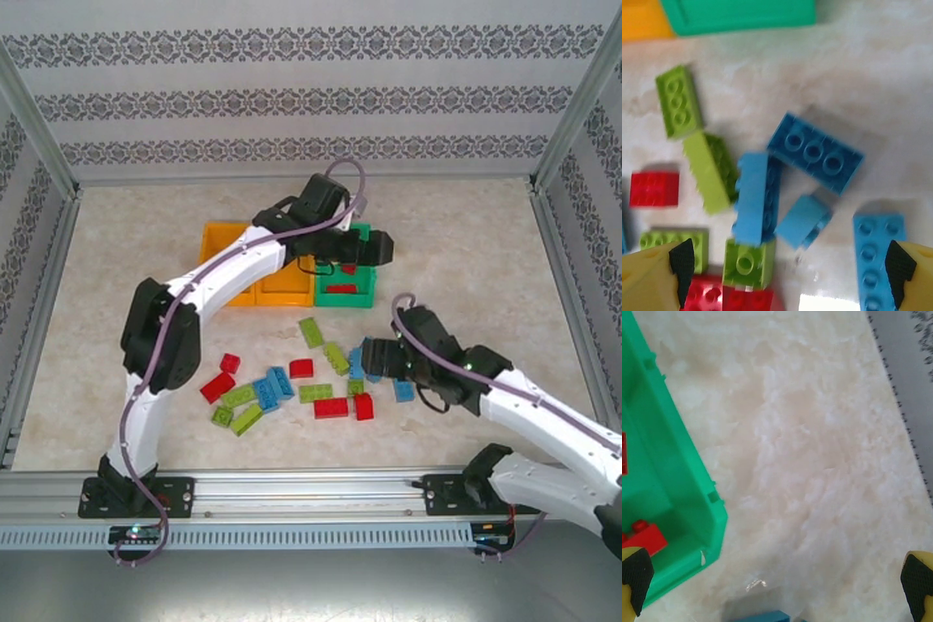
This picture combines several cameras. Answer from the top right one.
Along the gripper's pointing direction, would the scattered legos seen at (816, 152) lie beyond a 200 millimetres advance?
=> No
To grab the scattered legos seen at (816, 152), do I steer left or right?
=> Right
